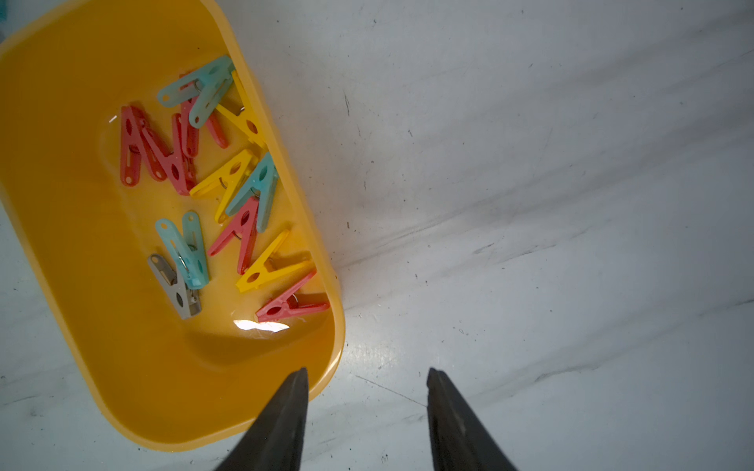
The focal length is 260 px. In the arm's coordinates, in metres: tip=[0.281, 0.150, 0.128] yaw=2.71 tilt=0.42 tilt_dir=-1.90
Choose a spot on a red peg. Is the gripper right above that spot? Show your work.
Red peg: at (182, 175)
Spot straight below the gripper: (377, 296)
Gap right in the image: about -0.148 m
Gap up in the image: about 0.087 m
Image right, in the arm's axes = (cos(yaw), sin(yaw)) = (cos(2.71), sin(2.71)) = (-0.908, 0.418)
Image up, in the arm's axes = (-sin(yaw), cos(yaw)) = (-0.418, -0.908)
Move = gap right * image right + gap up * image up = -0.148 * (-0.908, 0.418) + 0.087 * (-0.418, -0.908) = (0.098, -0.141) m
New position = tip + move = (0.281, 0.150) + (0.098, -0.141) = (0.379, 0.009) m
Distance to move = sqrt(0.098^2 + (-0.141)^2) = 0.172 m
Lined up (within 0.02 m)? 0.172 >= 0.02, so no
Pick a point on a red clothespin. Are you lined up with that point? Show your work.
Red clothespin: at (284, 308)
Spot straight below the gripper: (377, 296)
Gap right in the image: about -0.072 m
Gap up in the image: about -0.007 m
Image right, in the arm's axes = (cos(yaw), sin(yaw)) = (cos(2.71), sin(2.71)) = (-0.908, 0.418)
Image up, in the arm's axes = (-sin(yaw), cos(yaw)) = (-0.418, -0.908)
Move = gap right * image right + gap up * image up = -0.072 * (-0.908, 0.418) + (-0.007) * (-0.418, -0.908) = (0.068, -0.024) m
New position = tip + move = (0.281, 0.150) + (0.068, -0.024) = (0.349, 0.126) m
Distance to move = sqrt(0.068^2 + (-0.024)^2) = 0.072 m
Lined up (within 0.02 m)? 0.072 >= 0.02, so no
